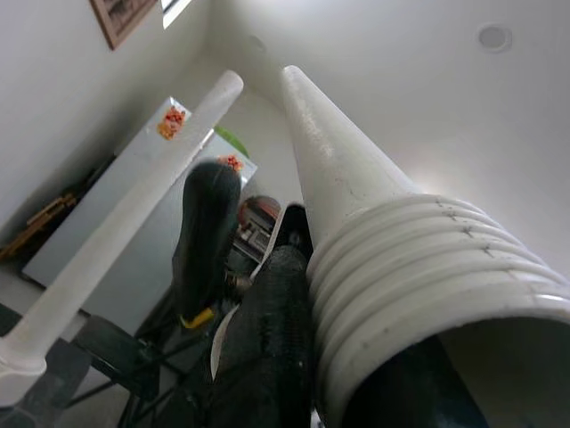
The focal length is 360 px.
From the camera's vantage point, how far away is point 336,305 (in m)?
0.065

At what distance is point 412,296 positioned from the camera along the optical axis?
64 mm

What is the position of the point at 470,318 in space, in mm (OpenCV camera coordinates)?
(31, 18, 62)

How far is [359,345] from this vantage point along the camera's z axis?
0.061 m

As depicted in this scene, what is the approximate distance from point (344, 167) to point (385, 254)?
0.040 meters

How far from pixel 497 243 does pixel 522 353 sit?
0.026 metres

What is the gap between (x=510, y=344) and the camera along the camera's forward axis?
7.7 cm

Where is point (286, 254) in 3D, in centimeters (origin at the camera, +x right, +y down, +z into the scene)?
(-0.1, 1.0, 8.2)

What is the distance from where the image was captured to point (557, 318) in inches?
2.62

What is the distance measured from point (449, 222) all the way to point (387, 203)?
1.2 cm

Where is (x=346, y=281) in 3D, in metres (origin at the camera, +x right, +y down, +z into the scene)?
(0.010, 0.013, 0.066)

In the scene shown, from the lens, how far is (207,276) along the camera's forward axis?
125mm

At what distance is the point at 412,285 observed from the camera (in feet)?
0.211

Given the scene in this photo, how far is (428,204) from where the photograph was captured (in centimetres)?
7.1

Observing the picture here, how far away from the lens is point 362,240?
0.229ft

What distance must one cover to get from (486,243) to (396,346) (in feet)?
0.088

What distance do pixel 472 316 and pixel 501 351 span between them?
2.4 cm

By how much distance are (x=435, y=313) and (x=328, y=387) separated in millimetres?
22
